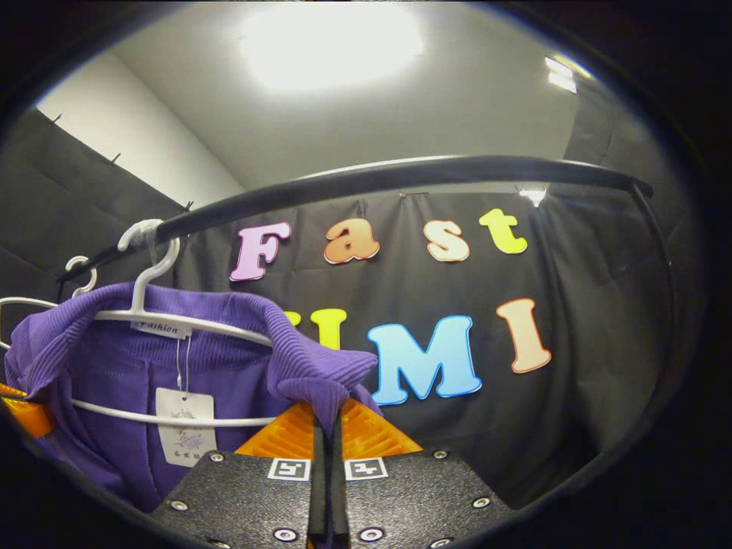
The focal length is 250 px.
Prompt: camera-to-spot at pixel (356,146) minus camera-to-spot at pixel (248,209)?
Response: 1.90 metres

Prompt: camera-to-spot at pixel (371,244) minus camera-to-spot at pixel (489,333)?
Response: 0.28 metres

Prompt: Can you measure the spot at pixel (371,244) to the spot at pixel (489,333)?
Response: 0.59 metres

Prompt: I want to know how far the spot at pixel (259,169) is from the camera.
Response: 2.18 metres

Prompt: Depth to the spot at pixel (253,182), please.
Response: 2.36 metres

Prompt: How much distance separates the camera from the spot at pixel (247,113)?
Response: 1.44 metres

